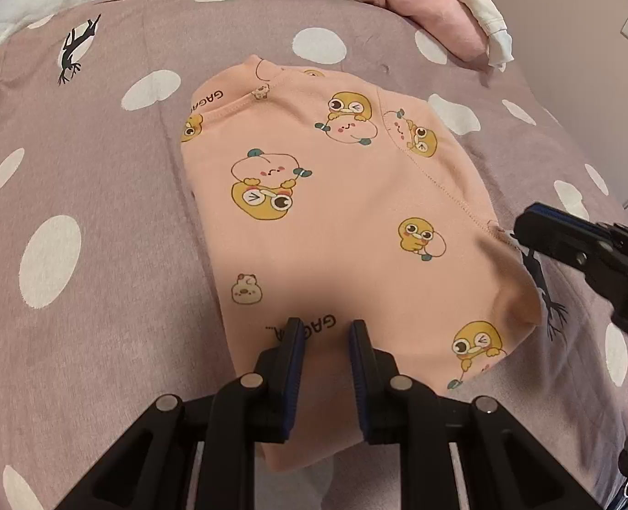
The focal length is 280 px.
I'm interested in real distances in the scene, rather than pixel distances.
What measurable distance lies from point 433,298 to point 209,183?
0.124 m

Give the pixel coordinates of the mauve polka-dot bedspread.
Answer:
(77, 178)

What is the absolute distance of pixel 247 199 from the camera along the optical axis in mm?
131

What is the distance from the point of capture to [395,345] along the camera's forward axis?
11.0 cm

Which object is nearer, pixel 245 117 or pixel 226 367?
pixel 226 367

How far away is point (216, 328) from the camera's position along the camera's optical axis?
0.124 m

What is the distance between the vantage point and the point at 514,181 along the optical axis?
20.5 centimetres

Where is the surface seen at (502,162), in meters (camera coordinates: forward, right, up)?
(0.215, 0.182, 0.091)

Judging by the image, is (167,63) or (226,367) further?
(167,63)

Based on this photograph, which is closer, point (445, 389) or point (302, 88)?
point (445, 389)

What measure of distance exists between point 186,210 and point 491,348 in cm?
18.4

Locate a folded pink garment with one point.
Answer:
(430, 13)

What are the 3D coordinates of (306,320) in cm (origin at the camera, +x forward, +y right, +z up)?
(11.1, -0.3, -2.7)

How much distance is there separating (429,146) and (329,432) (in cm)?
17.9

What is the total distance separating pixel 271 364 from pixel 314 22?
1.185 feet

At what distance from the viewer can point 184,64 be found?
214 millimetres

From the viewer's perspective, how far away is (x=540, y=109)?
1.149 feet

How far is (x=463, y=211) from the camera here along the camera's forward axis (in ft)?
0.476

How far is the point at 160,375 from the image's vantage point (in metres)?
0.106
